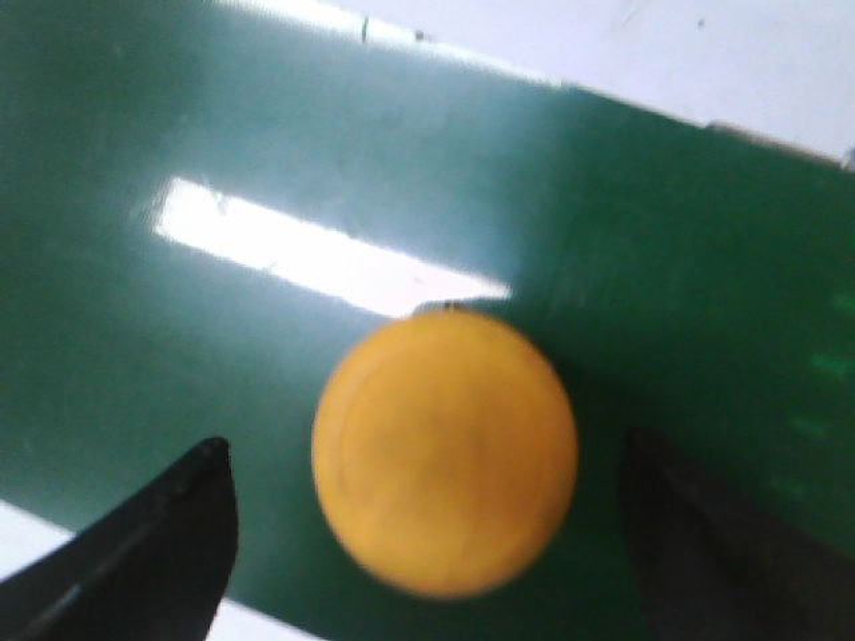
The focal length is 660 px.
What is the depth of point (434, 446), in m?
0.11
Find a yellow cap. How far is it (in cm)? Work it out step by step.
Location: (445, 449)
Edge pixels: (396, 320), (494, 588)
Size in the image = √((494 - 396)² + (588 - 320)²) = 285 px
Physical size ≈ 5.0 cm
Distance from the camera = focal length · physical size / size in the image = 660 · 5.0 / 285 = 11.6 cm
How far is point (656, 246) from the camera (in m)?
0.16
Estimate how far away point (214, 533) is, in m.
0.10
